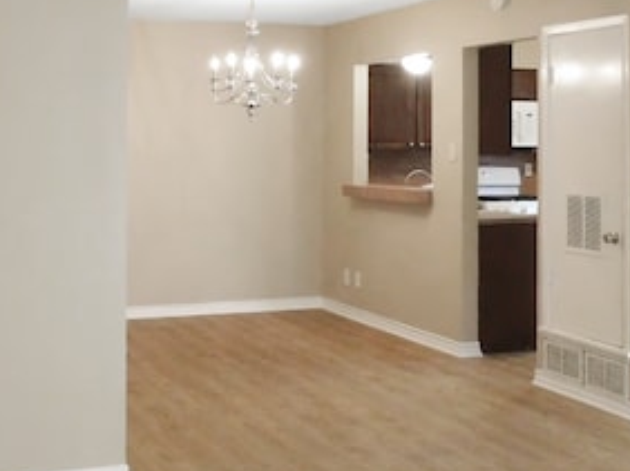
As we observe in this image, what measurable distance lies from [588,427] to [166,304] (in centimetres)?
395

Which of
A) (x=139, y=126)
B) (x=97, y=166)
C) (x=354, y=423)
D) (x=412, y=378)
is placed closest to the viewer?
(x=97, y=166)

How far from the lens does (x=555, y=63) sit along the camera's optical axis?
5793 mm

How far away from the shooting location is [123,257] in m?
4.04

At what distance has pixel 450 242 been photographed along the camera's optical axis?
22.6ft

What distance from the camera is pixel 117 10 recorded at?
3.93 meters

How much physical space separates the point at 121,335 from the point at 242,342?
3131 mm

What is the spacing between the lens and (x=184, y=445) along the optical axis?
466 centimetres

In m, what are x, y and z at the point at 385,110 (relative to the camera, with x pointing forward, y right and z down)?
(8.23, 0.58, -1.05)

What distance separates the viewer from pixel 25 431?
3862 millimetres

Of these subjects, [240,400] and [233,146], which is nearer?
[240,400]

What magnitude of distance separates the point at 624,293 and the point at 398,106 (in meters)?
3.37

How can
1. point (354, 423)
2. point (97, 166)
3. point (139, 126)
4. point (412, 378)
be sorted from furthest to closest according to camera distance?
point (139, 126)
point (412, 378)
point (354, 423)
point (97, 166)

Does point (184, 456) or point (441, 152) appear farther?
point (441, 152)

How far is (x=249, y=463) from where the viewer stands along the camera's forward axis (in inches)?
175

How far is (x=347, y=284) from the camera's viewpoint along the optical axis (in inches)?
324

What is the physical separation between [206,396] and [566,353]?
82.6 inches

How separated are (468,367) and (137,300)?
291 centimetres

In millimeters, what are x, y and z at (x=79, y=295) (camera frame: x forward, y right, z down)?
(3941, -972, 249)

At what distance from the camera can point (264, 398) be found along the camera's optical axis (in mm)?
5589

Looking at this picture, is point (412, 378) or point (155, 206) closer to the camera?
point (412, 378)

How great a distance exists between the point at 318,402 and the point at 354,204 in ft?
9.43

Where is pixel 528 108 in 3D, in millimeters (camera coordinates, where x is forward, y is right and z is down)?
(9117, 1940, -1171)
